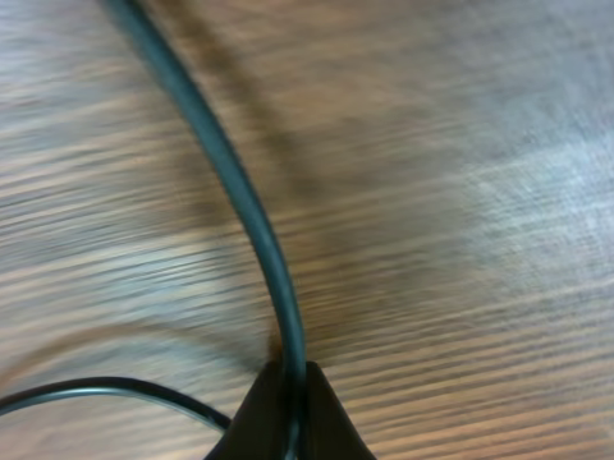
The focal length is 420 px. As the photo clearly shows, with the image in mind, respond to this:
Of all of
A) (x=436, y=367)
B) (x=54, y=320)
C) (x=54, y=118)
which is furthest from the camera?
(x=436, y=367)

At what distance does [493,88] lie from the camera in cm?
6.6

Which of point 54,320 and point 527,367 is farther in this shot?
point 527,367

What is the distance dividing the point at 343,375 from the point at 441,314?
28mm

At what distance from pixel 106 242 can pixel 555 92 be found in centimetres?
8.1

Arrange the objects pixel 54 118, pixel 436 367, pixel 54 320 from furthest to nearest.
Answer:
pixel 436 367, pixel 54 320, pixel 54 118

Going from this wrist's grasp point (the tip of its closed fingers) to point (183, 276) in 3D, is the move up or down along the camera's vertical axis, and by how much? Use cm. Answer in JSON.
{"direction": "up", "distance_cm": 2.5}

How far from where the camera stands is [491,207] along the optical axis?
0.08 meters

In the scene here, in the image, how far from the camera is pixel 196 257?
0.257 ft

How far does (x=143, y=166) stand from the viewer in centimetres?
6.7

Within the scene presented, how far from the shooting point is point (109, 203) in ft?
0.23

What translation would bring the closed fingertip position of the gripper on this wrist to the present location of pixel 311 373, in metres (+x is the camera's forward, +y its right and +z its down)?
(-0.010, 0.004, -0.005)

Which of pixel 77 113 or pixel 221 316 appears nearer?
pixel 77 113

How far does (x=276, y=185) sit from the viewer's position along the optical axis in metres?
0.07

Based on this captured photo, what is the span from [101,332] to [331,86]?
2.70 inches

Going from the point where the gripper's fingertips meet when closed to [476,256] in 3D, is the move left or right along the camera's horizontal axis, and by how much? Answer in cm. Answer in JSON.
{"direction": "right", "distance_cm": 3.8}

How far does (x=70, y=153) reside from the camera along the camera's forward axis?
0.06 meters

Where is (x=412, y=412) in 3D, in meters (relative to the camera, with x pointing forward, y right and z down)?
(0.115, 0.029, 0.050)

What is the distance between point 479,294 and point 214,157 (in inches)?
2.52

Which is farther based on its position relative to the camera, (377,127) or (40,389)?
(40,389)

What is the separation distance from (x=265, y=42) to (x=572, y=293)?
0.09 m

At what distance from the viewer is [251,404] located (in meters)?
0.07

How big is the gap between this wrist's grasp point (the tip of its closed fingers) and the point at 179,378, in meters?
0.03

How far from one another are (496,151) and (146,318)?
0.07 m

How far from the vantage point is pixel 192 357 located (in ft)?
0.31

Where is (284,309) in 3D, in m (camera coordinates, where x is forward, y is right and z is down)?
(0.083, -0.005, 0.016)

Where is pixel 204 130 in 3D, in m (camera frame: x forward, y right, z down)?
(0.063, -0.016, -0.015)
